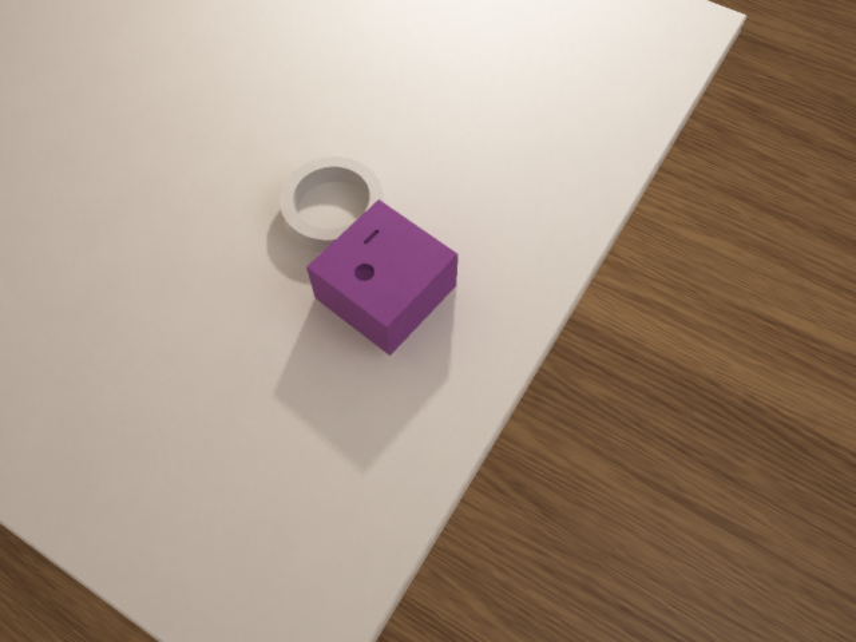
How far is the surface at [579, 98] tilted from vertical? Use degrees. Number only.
90
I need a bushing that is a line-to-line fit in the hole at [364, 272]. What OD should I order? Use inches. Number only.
0.7
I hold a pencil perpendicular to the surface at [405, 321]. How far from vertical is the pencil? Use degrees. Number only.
90
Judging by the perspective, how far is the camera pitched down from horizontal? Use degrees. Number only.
62
